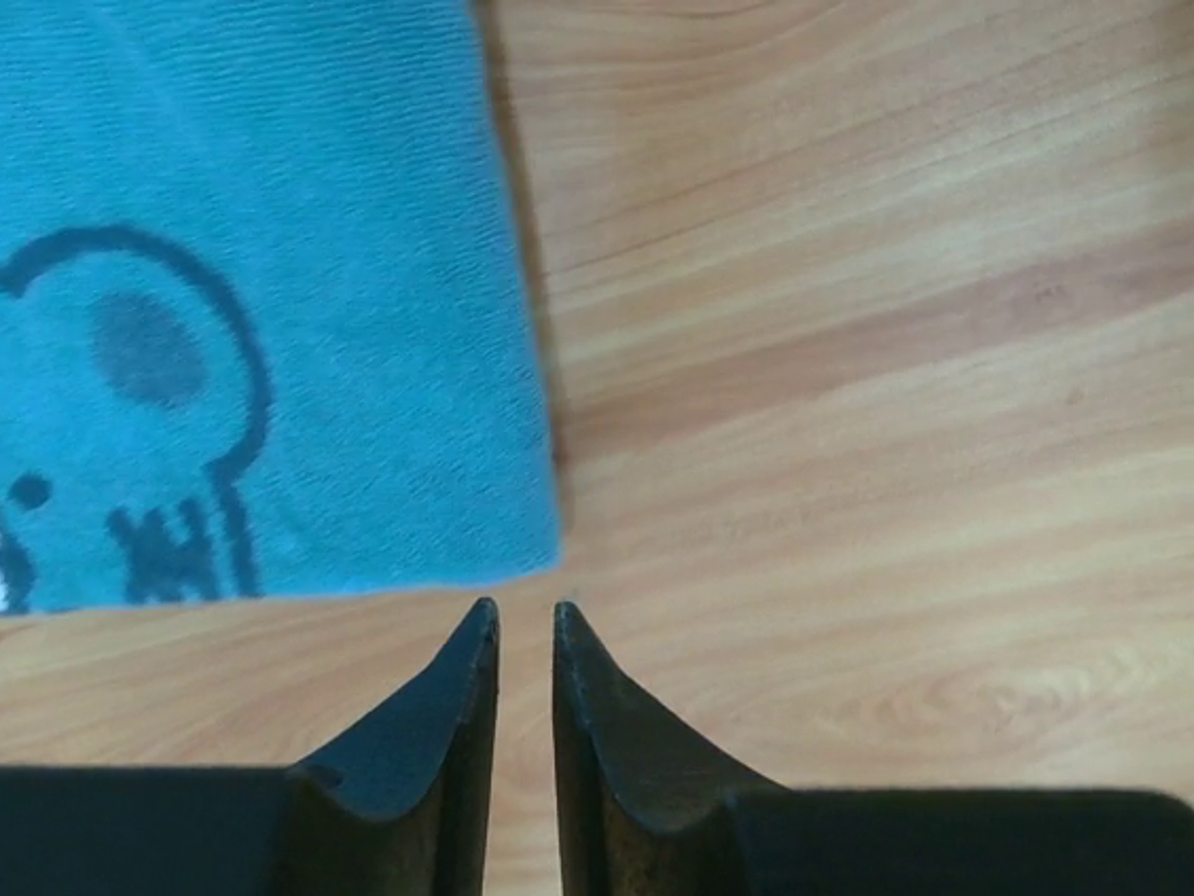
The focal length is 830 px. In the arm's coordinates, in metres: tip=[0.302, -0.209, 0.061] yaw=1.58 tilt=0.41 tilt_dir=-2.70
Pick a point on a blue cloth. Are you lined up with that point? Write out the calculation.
Blue cloth: pixel (185, 323)
Where the gripper would land: (559, 522)
Gap right in the picture ≈ -0.081 m
Gap up in the picture ≈ 0.043 m
Picture right, in the arm's axes = (cos(yaw), sin(yaw)) = (cos(1.58), sin(1.58)) = (-0.009, 1.000)
Picture up, in the arm's axes = (-sin(yaw), cos(yaw)) = (-1.000, -0.009)
Move = gap right * picture right + gap up * picture up = -0.081 * (-0.009, 1.000) + 0.043 * (-1.000, -0.009) = (-0.042, -0.081) m
Goal = tip + move = (0.302, -0.209) + (-0.042, -0.081) = (0.260, -0.290) m
Length of the move = sqrt((-0.042)^2 + (-0.081)^2) = 0.091 m
Lined up (within 0.02 m)? 0.091 >= 0.02, so no
